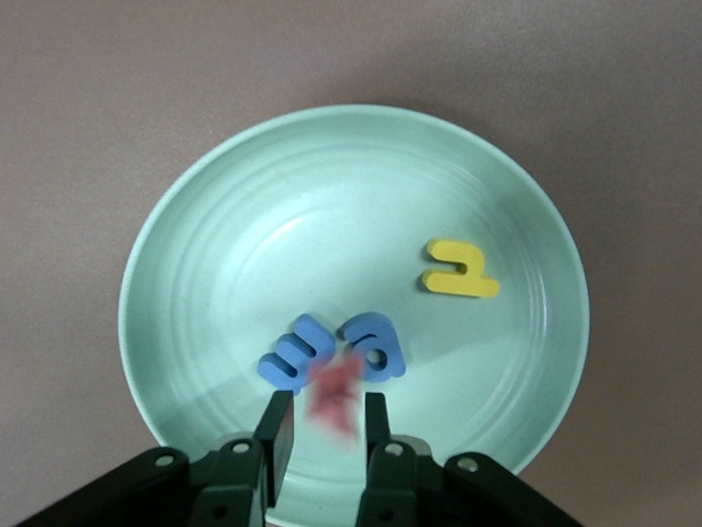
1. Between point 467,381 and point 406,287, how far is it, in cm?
Around 5.8 cm, point to point.
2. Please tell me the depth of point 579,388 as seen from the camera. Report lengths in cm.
About 22.0 cm from the camera.
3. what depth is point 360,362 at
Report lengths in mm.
200 mm or so.
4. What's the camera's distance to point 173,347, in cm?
19.5 cm, roughly.
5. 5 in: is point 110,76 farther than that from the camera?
yes
